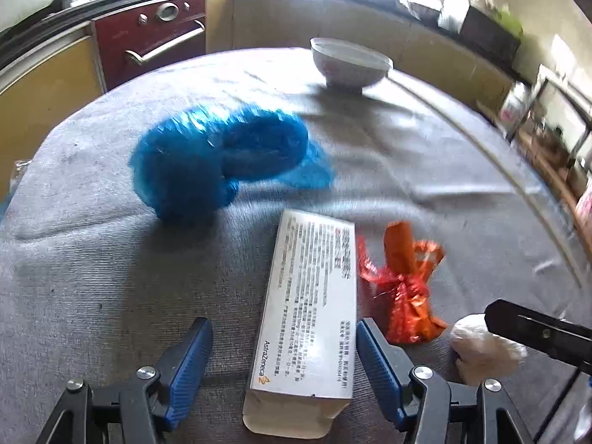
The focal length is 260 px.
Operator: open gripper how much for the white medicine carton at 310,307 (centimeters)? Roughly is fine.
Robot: 4 centimeters
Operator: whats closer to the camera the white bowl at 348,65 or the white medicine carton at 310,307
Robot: the white medicine carton
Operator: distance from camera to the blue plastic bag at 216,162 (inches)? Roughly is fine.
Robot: 5 inches
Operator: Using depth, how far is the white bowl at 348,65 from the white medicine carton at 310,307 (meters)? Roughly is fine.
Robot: 0.29 meters
